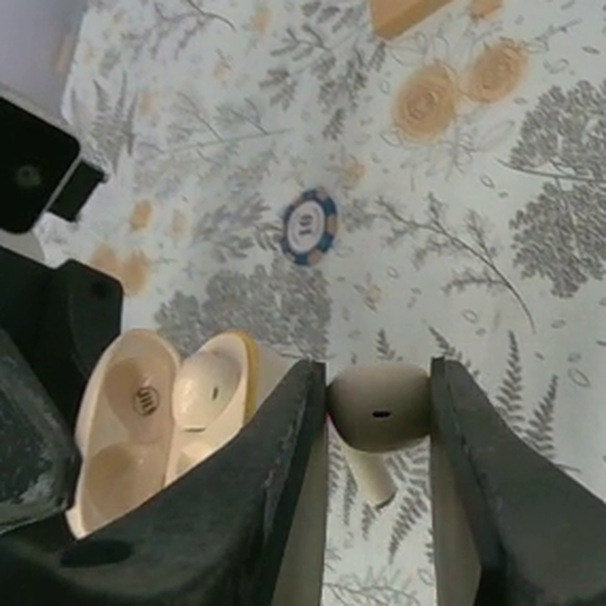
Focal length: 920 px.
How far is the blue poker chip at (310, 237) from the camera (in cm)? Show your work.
True size: about 3.9 cm
Endpoints: (310, 191), (310, 265)
Apparent size = 265 - 191 = 74 px
Distance from the camera = focal length * true size / apparent size = 920 * 3.9 / 74 = 48.5 cm
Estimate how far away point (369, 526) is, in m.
0.403
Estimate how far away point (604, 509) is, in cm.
8.7
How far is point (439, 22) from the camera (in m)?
0.442
